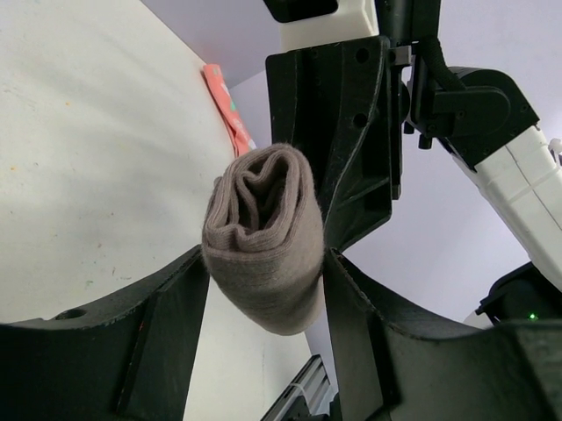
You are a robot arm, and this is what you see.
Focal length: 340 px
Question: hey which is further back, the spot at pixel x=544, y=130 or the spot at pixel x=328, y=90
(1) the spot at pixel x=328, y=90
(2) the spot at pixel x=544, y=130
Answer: 2

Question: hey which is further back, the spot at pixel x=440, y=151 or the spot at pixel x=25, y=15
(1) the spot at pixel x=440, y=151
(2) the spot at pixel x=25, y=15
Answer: 1

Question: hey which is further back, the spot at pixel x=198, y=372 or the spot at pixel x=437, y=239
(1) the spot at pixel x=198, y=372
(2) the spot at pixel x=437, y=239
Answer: 2

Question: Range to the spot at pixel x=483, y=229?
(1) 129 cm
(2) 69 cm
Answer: 2

